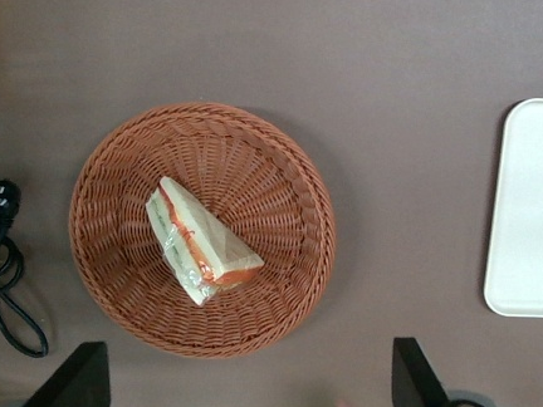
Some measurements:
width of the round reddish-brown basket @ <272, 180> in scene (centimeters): 29.0
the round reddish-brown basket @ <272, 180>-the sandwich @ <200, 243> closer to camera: sandwich
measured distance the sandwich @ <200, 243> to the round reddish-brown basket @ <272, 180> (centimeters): 11.8
